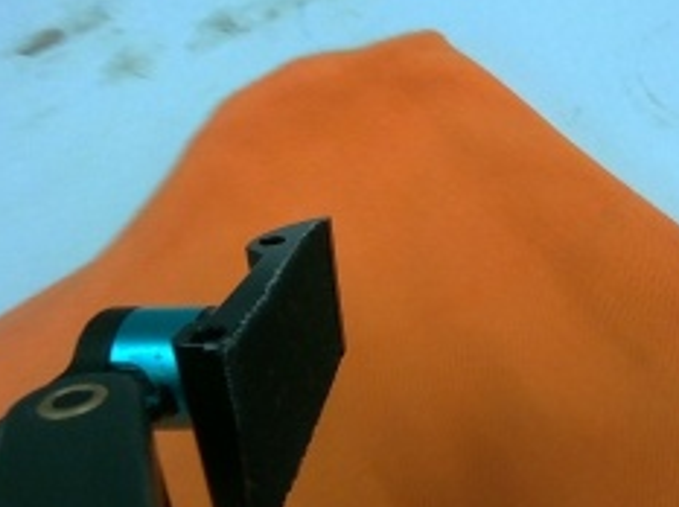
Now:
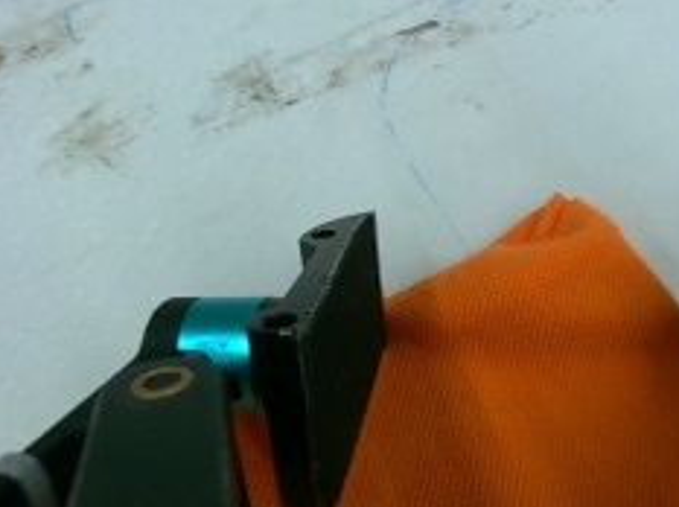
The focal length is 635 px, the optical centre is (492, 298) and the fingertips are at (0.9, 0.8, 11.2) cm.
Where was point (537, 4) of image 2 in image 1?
out of view
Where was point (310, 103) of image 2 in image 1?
[258, 29]
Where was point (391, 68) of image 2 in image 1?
[306, 5]
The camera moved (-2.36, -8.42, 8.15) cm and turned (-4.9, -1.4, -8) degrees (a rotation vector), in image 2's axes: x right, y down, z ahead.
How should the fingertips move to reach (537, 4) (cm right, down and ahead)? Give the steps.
Match in image 1: out of view, so can't triangulate
Depth: about 14.6 cm
Right of the camera = (x - centre x) * depth / focal length = (537 - 492) * 14.6 / 635 = 1.0 cm
Down from the camera = (y - centre y) * depth / focal length = (4 - 298) * 14.6 / 635 = -6.8 cm
Offset = (right, down, depth) - fingertips = (1.0, -6.8, 14.6) - (0.9, 0.8, 11.2) = (0.1, -7.6, 3.4) cm
Would closing now pinch that exact spot? no
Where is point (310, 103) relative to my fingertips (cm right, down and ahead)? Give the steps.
Match in image 1: (258, 29)
Lens distortion: small
With the camera's turn undone = (258, 29) rotated by (4.9, 1.4, 8) degrees = (311, -65)
Parallax in y = -65 - 103 = -168 px
Pixels from centre = -65 - 298 = -363 px
Depth = (focal length * move down - pixels from centre * move ahead) / parallax = (635 * (-8.42) - (-363) * 8.15) / (-168) = (-5346.7 - (-2958.45)) / (-168) = -2388.25 / (-168) = 14.2 cm
Right of the camera = (x - centre x) * depth / focal length = (310 - 492) * 14.2 / 635 = -4.1 cm
Down from the camera = (y - centre y) * depth / focal length = (103 - 298) * 14.2 / 635 = -4.4 cm
Offset = (right, down, depth) - fingertips = (-4.1, -4.4, 14.2) - (0.9, 0.8, 11.2) = (-5.0, -5.2, 3.0) cm
Would closing now pinch that exact spot? no
